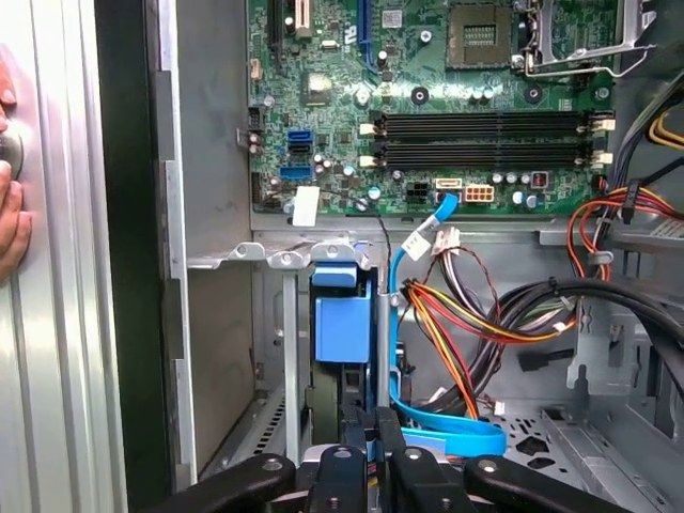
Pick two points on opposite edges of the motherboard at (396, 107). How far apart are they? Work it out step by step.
True size ≈ 24.4 cm
Endpoints: (249, 107), (610, 107)
Size in pixels = 610 - 249 = 361 px
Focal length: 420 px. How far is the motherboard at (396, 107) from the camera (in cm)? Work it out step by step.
Distance = focal length × true size / size in pixels = 420 × 24.4 / 361 = 28.4 cm
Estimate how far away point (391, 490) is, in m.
0.11
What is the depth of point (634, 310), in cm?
22.1
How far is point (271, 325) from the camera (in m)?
0.33
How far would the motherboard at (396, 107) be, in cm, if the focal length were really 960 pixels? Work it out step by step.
Distance = focal length × true size / size in pixels = 960 × 24.4 / 361 = 64.9 cm
